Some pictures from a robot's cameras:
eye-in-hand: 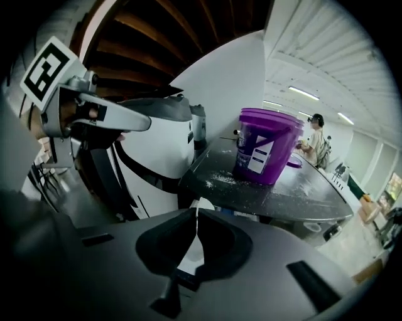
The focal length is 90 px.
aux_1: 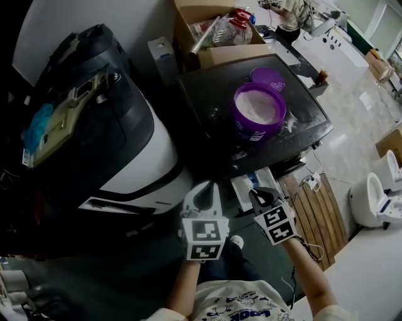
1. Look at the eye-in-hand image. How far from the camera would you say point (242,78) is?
Somewhere near 39.8 inches.
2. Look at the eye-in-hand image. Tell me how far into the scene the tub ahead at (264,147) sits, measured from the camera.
Looks like 6.7 inches.
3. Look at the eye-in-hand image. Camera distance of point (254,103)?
Depth: 45.0 inches.
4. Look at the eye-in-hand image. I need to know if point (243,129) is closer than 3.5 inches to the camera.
Nope
